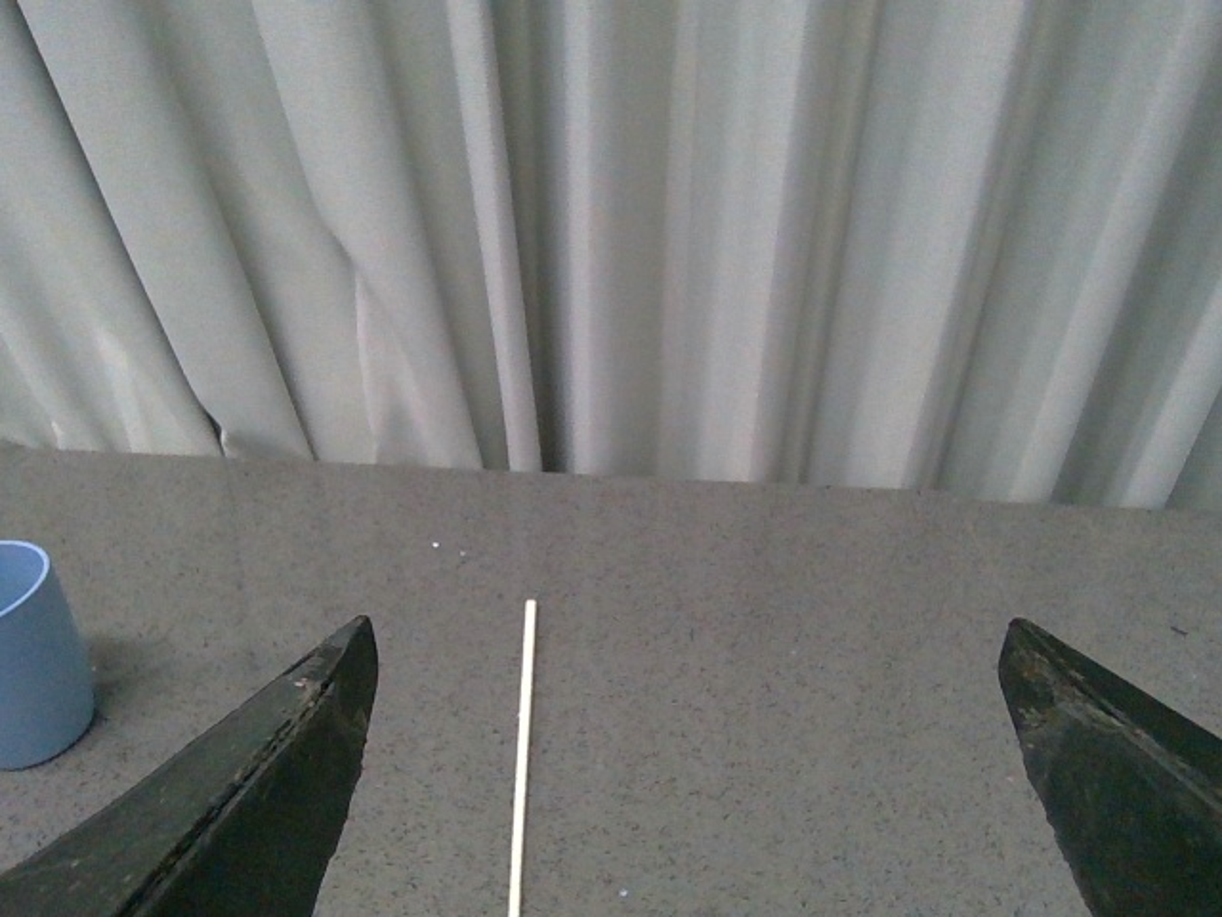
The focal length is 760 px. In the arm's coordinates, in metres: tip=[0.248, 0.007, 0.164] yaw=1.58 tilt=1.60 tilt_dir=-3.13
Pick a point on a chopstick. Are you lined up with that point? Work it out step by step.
Chopstick: pixel (520, 759)
Where the gripper would land if lowered vertically: below the picture
Offset right in the picture ≈ -0.064 m
Offset up in the picture ≈ 0.214 m
Picture right, in the arm's axes = (cos(yaw), sin(yaw)) = (cos(1.58), sin(1.58)) = (-0.009, 1.000)
Picture up, in the arm's axes = (-sin(yaw), cos(yaw)) = (-1.000, -0.009)
Move = offset right · picture right + offset up · picture up = -0.064 · (-0.009, 1.000) + 0.214 · (-1.000, -0.009) = (-0.213, -0.066) m
Target = tip + move = (0.248, 0.007) + (-0.213, -0.066) = (0.035, -0.059) m
Length of the move = √((-0.213)² + (-0.066)²) = 0.223 m
Lined up (within 0.02 m)? 0.223 ≥ 0.02, so no
